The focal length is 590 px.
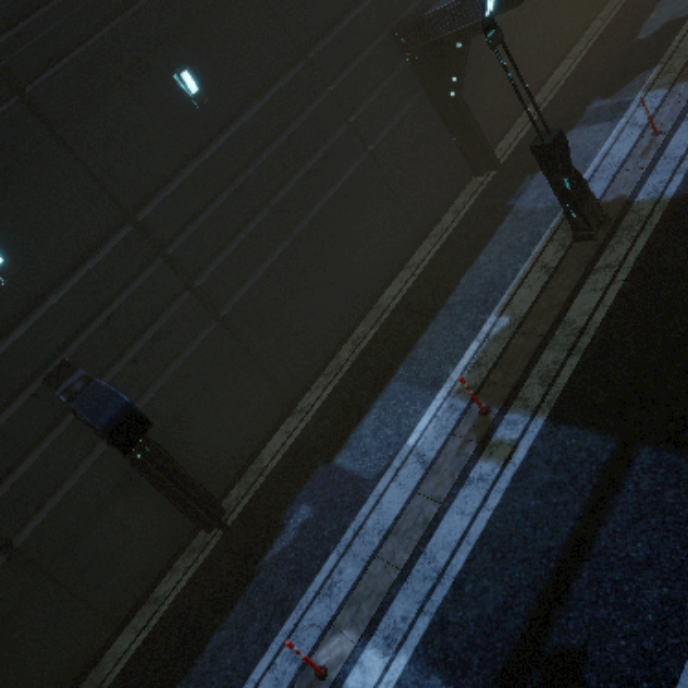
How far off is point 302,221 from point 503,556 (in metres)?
8.16

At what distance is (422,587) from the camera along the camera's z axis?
9.67 metres

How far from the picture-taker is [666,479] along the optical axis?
29.4 ft

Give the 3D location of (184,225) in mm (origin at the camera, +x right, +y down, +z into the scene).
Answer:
(-3416, -2555, 12028)

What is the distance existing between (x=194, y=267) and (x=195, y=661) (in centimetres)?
730

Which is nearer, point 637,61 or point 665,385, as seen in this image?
point 665,385

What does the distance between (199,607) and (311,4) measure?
13580 mm

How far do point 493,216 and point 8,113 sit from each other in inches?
458

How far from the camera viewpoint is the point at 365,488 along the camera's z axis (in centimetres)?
1159

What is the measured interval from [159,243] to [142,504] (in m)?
5.50

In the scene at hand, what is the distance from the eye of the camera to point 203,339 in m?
12.6

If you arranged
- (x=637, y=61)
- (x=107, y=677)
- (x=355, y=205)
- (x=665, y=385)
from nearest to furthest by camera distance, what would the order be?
(x=665, y=385), (x=107, y=677), (x=355, y=205), (x=637, y=61)

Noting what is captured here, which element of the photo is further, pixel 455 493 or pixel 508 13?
pixel 508 13

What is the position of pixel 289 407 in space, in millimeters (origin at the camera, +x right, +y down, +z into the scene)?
(-1395, 1467, 14602)

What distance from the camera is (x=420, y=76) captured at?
15.5 metres

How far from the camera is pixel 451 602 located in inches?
366

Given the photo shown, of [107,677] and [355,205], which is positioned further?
[355,205]

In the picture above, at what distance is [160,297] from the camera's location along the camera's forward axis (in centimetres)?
1183

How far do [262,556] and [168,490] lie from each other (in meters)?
2.31

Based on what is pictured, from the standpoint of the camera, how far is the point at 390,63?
49.4ft

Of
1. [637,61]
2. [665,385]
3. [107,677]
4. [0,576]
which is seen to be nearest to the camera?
[665,385]

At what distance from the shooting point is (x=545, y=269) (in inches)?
517

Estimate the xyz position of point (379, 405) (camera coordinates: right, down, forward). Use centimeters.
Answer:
(66, 121, 1294)
